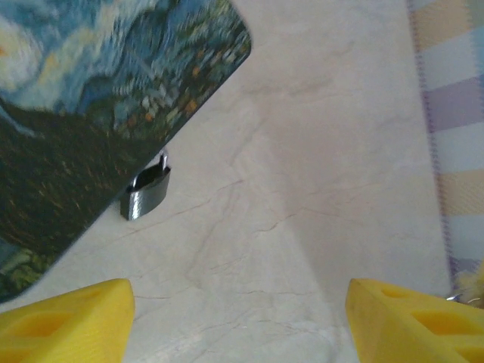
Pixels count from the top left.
After a 3 centimetres push forward along its pointing axis, is the end effector still shy of the dark padlock at pixel (145, 193)?

yes

Looking at the image, how far left or right of the fingertips is the dark padlock at pixel (145, 193) (centimetres)? Count left as positive.

5.4

